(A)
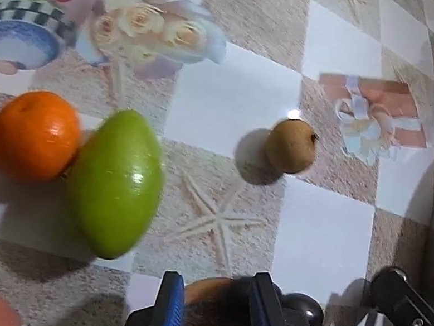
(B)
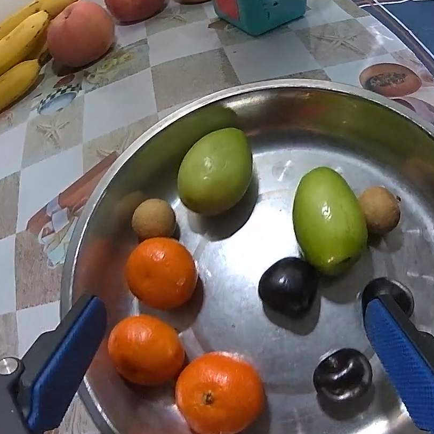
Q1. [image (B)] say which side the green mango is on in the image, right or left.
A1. right

